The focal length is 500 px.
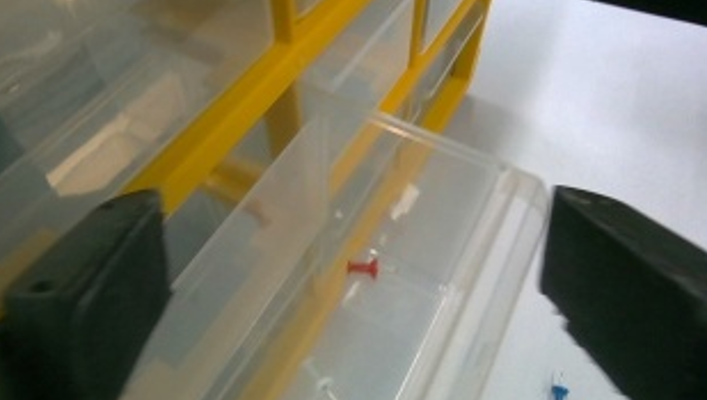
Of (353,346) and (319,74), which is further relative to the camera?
(353,346)

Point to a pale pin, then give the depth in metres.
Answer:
(321, 385), 0.301 metres

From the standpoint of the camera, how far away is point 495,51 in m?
0.50

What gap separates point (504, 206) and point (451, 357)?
4.7cm

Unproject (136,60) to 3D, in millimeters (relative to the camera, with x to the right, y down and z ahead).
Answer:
(-52, -33, 112)

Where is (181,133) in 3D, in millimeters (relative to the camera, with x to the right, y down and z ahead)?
(-48, -18, 132)

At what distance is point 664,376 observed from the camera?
0.235ft

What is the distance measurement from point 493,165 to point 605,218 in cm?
6.9

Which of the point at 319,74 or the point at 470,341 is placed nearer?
the point at 470,341

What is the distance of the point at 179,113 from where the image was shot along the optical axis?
12.9 cm

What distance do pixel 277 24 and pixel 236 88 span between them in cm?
2.5

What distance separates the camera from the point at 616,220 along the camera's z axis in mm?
85

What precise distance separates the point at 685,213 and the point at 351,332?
271 mm

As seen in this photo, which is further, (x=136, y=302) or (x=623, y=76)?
(x=623, y=76)

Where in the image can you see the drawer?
(358,330)

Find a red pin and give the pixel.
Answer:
(364, 266)

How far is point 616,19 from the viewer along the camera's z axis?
21.22 inches

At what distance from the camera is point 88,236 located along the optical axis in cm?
7.4

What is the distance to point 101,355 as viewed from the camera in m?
0.07

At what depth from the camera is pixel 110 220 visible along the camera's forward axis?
0.08 m
